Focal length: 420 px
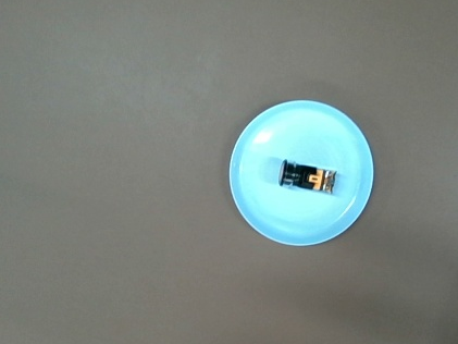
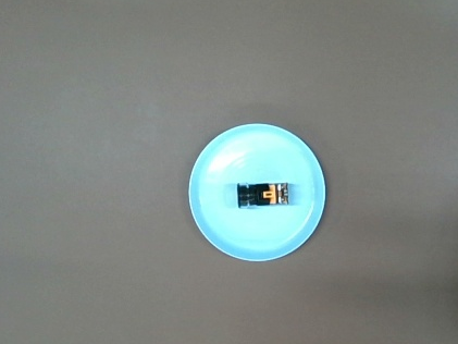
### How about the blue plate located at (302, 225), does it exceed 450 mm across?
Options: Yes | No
No

